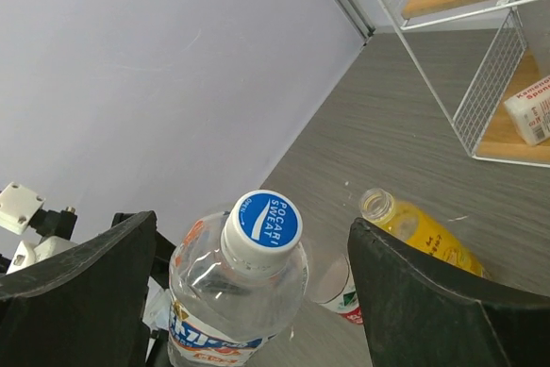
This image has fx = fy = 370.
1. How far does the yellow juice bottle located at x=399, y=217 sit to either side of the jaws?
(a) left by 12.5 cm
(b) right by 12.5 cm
(b) right by 12.5 cm
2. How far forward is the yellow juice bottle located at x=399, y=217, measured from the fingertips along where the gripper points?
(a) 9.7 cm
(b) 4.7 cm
(a) 9.7 cm
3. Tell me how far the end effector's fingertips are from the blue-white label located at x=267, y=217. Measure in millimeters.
8 mm
